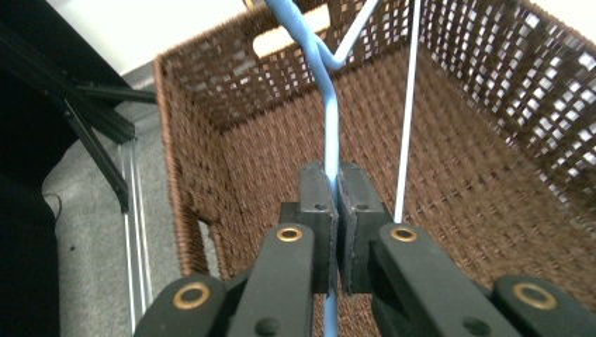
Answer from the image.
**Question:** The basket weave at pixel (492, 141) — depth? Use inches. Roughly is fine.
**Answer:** Around 11 in

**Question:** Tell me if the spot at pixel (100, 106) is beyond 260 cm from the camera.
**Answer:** No

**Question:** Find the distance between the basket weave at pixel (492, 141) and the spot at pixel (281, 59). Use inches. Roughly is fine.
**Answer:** Around 9 in

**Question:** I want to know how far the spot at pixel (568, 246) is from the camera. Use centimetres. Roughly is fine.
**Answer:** Around 23 cm

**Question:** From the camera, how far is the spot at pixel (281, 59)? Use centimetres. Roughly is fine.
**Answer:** Around 32 cm

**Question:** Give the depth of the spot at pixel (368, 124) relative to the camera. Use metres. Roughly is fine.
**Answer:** Around 0.32 m

